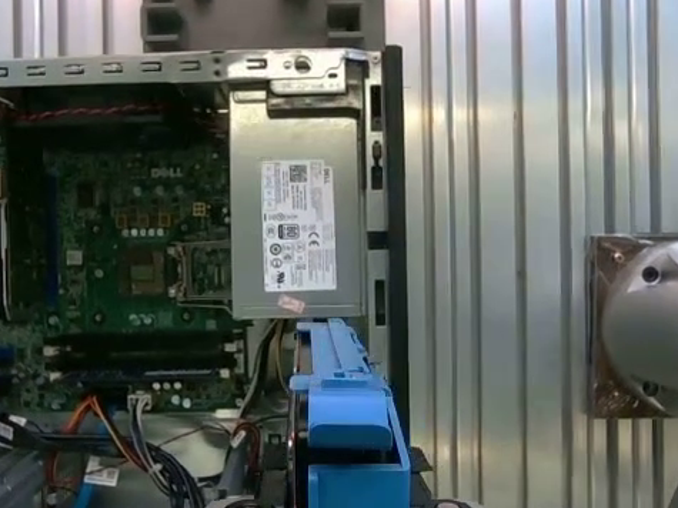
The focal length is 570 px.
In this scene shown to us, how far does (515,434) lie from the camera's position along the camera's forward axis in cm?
50.8

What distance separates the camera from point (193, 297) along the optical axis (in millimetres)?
466

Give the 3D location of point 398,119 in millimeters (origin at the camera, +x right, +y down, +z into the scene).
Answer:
(34, -77, 325)

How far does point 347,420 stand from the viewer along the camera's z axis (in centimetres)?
12.0

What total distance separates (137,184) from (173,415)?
20.0 centimetres

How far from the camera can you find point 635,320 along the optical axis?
0.464 m

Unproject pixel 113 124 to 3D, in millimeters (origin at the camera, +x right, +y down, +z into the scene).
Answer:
(-138, -79, 337)

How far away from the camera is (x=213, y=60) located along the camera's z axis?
0.319 meters

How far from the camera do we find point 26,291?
41.8 cm

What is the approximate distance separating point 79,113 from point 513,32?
37.3 cm

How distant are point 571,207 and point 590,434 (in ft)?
0.662

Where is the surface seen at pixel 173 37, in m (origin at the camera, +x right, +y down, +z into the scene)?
(-0.133, -0.173, 0.444)

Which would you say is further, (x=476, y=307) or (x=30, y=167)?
(x=476, y=307)

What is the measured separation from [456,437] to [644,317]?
0.184 m

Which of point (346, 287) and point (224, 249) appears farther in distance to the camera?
point (224, 249)

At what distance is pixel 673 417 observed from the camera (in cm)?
49.9

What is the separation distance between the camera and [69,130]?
0.345 meters

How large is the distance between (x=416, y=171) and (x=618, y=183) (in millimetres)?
179

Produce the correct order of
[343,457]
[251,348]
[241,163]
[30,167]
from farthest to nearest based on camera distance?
[251,348]
[30,167]
[241,163]
[343,457]

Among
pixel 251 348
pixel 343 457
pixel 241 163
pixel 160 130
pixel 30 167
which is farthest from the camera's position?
pixel 251 348

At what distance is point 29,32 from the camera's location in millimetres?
481

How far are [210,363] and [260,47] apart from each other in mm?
273
